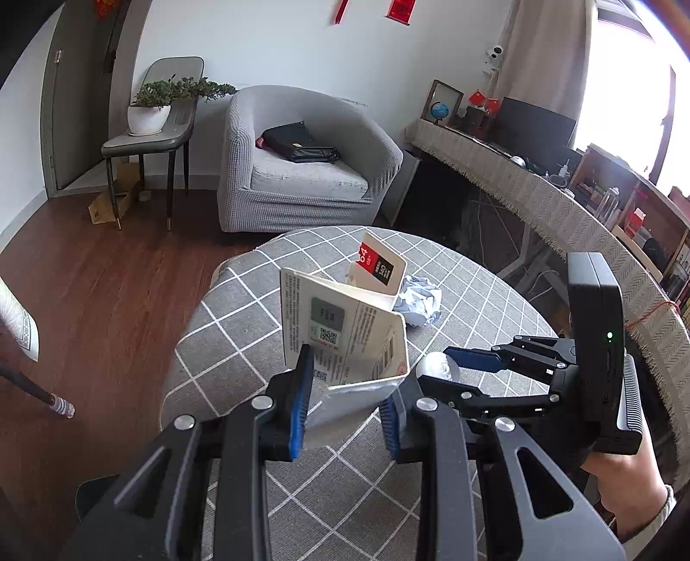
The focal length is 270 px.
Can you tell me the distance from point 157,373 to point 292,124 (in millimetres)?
1239

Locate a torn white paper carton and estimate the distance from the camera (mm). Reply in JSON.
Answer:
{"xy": [345, 337], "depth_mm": 109}

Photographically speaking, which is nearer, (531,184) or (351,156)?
(531,184)

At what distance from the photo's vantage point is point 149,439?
445 mm

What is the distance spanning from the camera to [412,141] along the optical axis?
1452mm

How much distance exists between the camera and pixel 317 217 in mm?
1049

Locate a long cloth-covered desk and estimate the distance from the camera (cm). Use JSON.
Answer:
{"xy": [538, 194], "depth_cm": 72.0}

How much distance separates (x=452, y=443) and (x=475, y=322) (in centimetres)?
25.6

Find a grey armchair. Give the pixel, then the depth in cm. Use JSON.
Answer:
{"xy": [302, 164], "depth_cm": 100.3}

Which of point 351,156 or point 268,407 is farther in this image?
point 351,156

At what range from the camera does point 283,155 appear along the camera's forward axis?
102.0 cm

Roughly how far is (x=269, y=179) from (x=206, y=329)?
809mm

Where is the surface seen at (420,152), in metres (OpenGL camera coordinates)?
(0.464, 0.803, -1.404)

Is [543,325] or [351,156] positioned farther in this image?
[351,156]

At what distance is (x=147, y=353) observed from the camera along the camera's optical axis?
0.609 meters

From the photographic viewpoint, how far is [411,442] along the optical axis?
0.065 m

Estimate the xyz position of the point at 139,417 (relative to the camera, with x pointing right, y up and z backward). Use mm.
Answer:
(-528, -340, -473)

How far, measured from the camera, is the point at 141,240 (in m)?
0.927

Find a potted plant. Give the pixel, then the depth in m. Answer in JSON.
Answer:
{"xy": [151, 108], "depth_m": 0.700}

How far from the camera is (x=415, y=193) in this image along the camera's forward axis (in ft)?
4.767

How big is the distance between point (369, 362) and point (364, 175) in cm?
109.7
